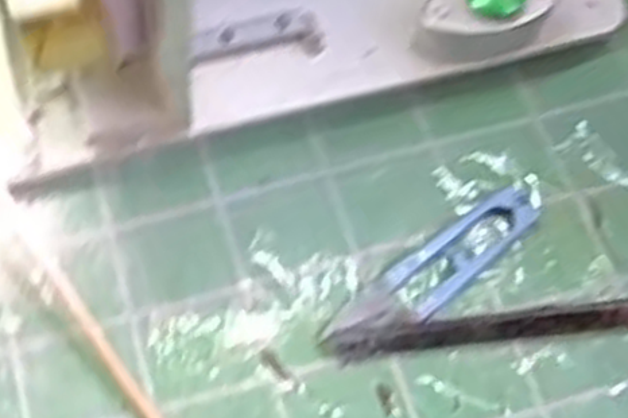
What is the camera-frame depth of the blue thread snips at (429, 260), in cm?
39.9
